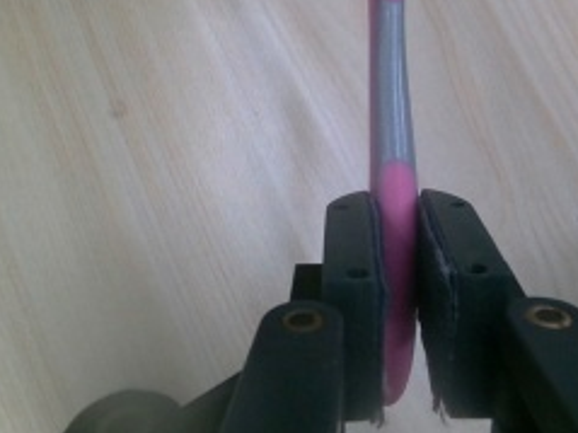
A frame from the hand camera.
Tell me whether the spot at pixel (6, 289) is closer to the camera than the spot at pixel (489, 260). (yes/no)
No.

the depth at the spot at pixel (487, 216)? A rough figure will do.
0.18 meters.

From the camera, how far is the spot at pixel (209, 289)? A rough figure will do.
0.17 meters.

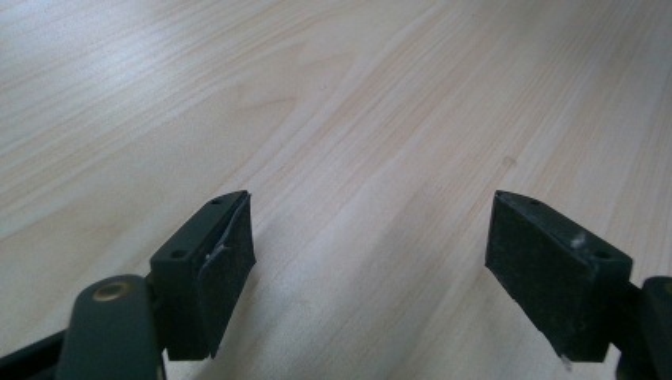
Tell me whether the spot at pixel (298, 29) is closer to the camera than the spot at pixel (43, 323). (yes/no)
No.

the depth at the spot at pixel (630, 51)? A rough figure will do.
0.20 meters.

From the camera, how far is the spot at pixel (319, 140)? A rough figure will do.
0.14 meters.

